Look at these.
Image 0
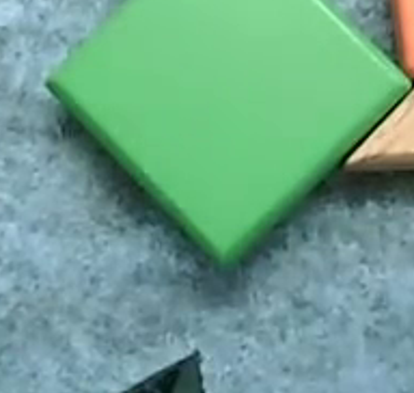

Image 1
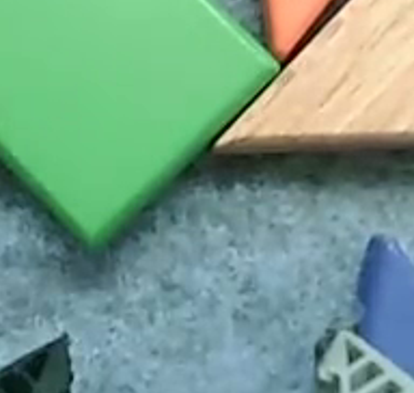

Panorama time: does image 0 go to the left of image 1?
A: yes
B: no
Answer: A
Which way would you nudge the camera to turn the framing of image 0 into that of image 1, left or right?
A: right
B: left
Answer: A
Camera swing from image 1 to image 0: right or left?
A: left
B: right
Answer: A
